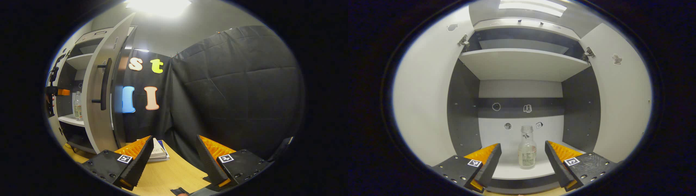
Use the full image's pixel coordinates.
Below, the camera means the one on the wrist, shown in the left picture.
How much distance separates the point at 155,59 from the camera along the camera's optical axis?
115.6cm

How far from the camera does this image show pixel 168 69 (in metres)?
1.276

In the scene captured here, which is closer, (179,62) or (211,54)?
(211,54)

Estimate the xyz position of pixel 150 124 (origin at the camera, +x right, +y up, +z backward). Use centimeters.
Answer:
(-31.4, -36.1, -103.4)

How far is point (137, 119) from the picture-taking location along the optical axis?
950 millimetres

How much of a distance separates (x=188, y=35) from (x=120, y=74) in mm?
2039

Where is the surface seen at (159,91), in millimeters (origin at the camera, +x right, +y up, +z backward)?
(-202, 131, -1159)

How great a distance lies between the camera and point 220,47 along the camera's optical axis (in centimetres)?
60.6

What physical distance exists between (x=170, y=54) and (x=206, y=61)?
2.952 feet

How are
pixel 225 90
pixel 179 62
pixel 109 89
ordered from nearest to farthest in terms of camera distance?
pixel 109 89 → pixel 225 90 → pixel 179 62

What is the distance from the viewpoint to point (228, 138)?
564mm

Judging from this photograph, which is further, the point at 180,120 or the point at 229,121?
the point at 180,120

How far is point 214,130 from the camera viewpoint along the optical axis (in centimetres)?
68.8

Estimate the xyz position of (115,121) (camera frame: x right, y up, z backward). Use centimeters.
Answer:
(-30.0, -12.5, -35.6)

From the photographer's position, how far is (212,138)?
69.2 cm

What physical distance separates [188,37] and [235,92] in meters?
1.991

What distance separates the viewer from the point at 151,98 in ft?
3.547

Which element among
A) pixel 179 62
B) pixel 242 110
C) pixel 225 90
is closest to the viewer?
pixel 242 110

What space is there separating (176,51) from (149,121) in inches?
54.69

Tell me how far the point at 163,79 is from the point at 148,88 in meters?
0.289

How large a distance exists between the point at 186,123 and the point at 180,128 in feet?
0.408

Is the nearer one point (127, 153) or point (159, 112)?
point (127, 153)

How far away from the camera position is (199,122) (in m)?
0.829
